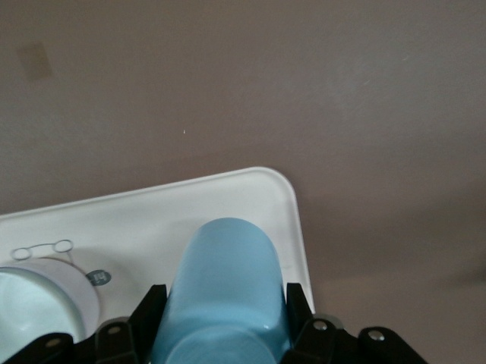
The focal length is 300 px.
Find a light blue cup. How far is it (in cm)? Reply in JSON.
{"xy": [225, 316], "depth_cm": 11.3}
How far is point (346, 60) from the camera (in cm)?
26.2
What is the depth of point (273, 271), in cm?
15.4
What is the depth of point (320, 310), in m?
0.29
